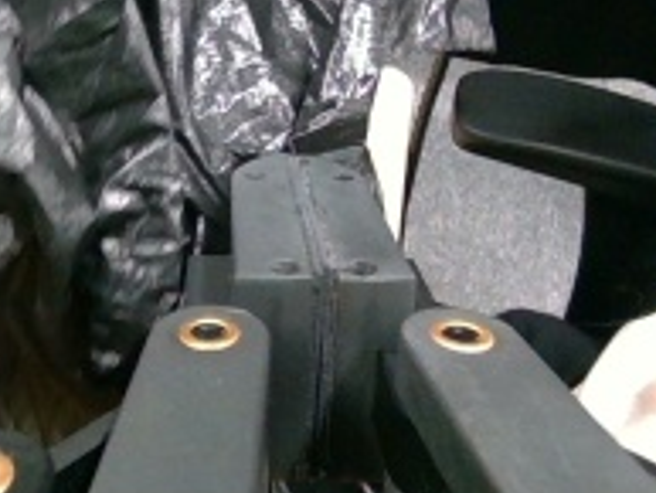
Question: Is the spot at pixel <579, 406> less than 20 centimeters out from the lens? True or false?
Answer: True

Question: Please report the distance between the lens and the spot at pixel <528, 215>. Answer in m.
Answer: Estimated at 1.395 meters.

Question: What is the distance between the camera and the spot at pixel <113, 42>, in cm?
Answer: The camera is 13.3 centimeters from the spot at pixel <113, 42>.

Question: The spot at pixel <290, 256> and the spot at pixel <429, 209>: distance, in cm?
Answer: Best guess: 128.3 centimeters.

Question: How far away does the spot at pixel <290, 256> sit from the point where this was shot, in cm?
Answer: Roughly 9.0 centimeters from the viewpoint.

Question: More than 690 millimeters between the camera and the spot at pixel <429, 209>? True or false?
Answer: True

